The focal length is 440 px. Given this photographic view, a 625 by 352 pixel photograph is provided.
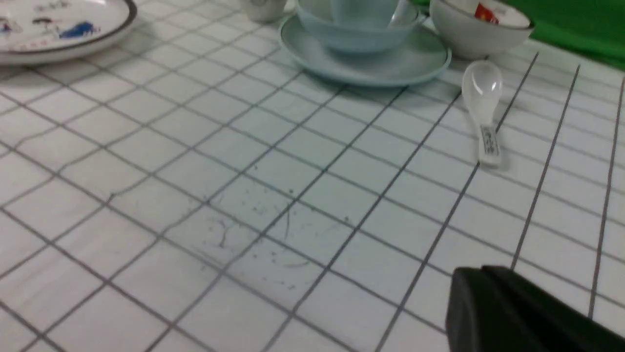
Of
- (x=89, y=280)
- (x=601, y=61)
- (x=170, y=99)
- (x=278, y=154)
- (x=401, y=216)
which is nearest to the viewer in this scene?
(x=89, y=280)

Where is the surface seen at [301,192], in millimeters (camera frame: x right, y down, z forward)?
(-15, 6, 319)

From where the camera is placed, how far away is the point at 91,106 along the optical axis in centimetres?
37.2

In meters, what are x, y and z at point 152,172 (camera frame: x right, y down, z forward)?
(-0.121, -0.008, 0.319)

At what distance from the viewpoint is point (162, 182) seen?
313mm

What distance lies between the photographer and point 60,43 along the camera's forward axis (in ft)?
1.43

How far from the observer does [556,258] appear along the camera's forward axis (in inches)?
11.62

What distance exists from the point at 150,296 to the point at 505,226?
0.774 ft

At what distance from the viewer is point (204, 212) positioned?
294 mm

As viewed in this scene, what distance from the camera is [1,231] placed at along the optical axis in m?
0.27

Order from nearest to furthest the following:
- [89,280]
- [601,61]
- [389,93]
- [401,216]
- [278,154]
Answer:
1. [89,280]
2. [401,216]
3. [278,154]
4. [389,93]
5. [601,61]

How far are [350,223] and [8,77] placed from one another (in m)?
0.34

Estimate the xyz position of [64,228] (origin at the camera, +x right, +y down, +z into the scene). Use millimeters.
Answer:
(-158, 27, 274)

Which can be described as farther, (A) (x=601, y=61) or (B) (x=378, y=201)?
(A) (x=601, y=61)

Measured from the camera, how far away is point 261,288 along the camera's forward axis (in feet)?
0.84

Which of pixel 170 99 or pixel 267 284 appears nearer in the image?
pixel 267 284

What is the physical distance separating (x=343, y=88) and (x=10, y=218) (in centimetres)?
29.4

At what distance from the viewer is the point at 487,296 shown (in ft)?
0.31

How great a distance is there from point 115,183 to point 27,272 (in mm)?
80

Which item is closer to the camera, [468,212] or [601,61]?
[468,212]

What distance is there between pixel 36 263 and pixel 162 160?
0.11 meters

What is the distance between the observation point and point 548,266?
289 millimetres

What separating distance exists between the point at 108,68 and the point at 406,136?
0.29 metres
